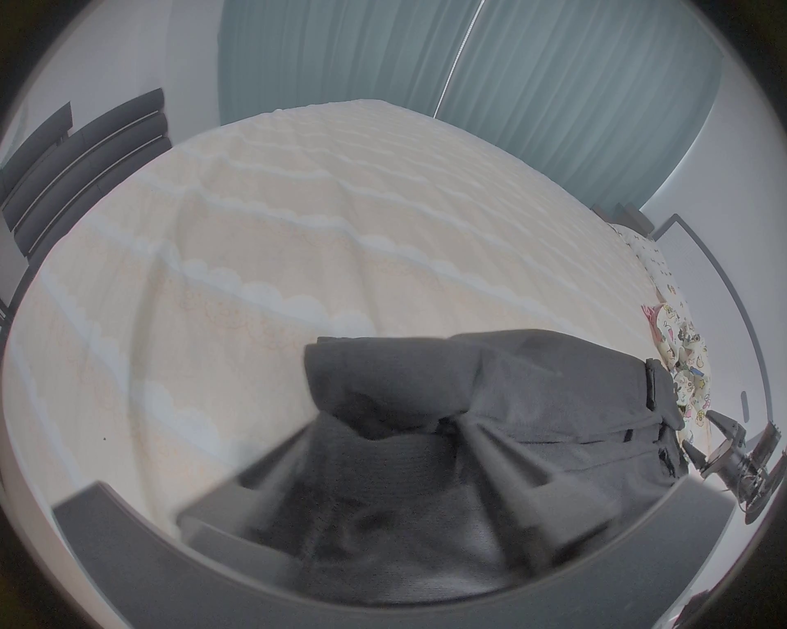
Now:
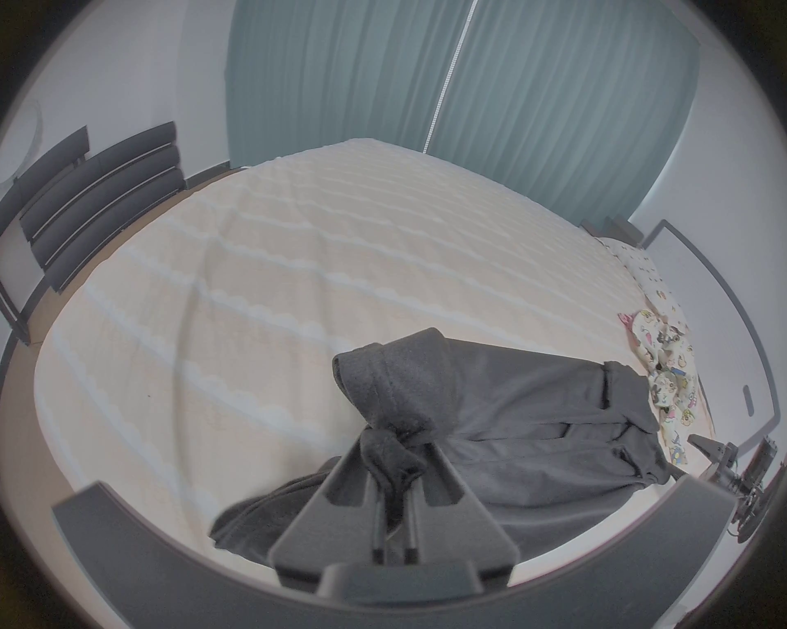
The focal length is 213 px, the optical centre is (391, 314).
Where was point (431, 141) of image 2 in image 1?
[441, 108]
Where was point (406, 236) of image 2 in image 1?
[449, 197]
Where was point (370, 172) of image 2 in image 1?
[387, 128]
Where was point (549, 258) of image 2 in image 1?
[581, 240]
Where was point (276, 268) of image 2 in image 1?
[282, 226]
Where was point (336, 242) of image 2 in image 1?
[366, 196]
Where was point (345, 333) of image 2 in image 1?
[402, 328]
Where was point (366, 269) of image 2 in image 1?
[413, 233]
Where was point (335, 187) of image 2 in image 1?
[351, 138]
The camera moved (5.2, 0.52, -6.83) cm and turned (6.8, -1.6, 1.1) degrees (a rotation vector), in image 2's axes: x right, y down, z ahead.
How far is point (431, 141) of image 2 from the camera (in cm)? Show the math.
In image 1: (441, 108)
Lens distortion: too large to triangulate
Estimated depth: about 112.2 cm
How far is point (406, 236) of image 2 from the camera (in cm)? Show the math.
In image 1: (449, 197)
Lens distortion: too large to triangulate
Estimated depth: about 32.0 cm
